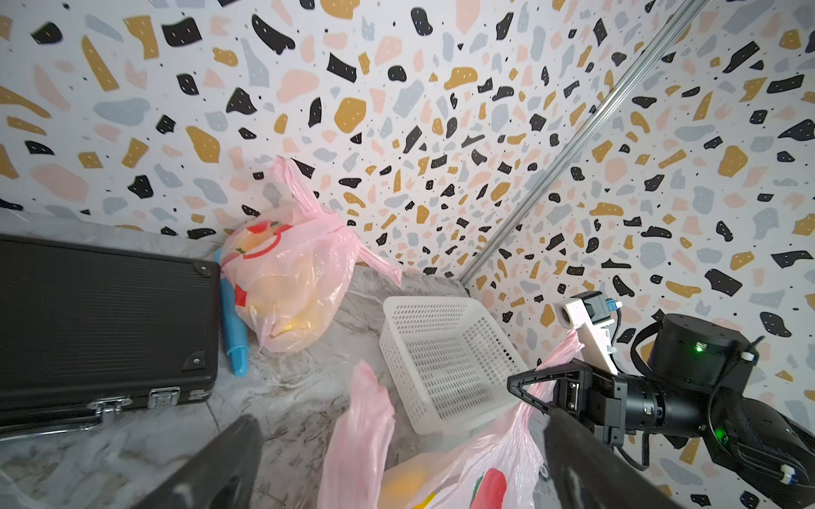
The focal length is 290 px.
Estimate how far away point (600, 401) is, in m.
0.30
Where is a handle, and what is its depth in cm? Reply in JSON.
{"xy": [108, 407], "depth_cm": 30.6}
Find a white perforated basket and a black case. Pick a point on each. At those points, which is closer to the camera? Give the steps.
White perforated basket: pixel (451, 356), depth ≈ 71.9 cm
Black case: pixel (111, 317), depth ≈ 34.5 cm
Comparison: 34.5 < 71.9
Closer to the camera: black case
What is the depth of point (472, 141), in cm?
69.2
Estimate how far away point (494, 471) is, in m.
0.32
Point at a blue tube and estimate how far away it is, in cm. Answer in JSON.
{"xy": [236, 338], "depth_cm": 43.8}
